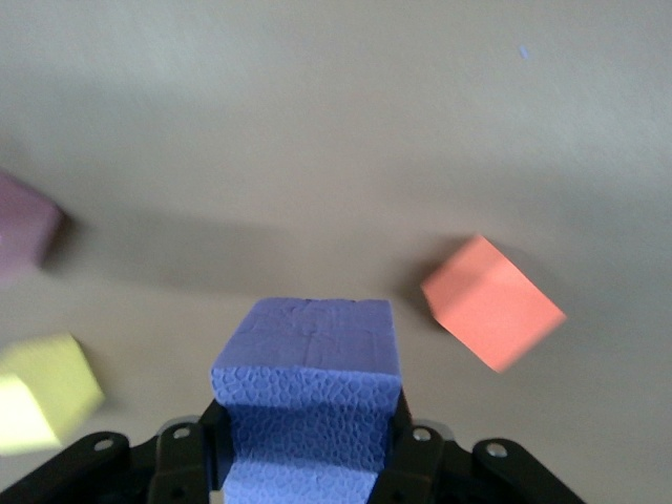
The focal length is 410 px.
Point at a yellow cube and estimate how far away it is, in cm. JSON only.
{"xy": [49, 391], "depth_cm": 33.0}
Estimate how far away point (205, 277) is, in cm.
33.8
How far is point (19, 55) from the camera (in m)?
0.286
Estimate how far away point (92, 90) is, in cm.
29.1
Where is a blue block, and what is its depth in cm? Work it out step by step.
Position in the image: (307, 377)
Endpoints: (219, 401), (397, 399)
Apparent size = sqrt((397 - 219)^2 + (401 - 399)^2) = 178 px
Physical size: about 5.7 cm
Distance from the camera = focal length * physical size / apparent size = 410 * 5.7 / 178 = 13.1 cm
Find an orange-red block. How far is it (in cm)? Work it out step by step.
Position in the image: (481, 298)
Endpoints: (445, 263), (531, 346)
Apparent size = sqrt((531 - 445)^2 + (346 - 263)^2) = 120 px
Physical size: about 8.5 cm
Distance from the camera = focal length * physical size / apparent size = 410 * 8.5 / 120 = 29.0 cm
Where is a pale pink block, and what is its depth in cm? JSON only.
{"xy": [28, 215], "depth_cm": 29.6}
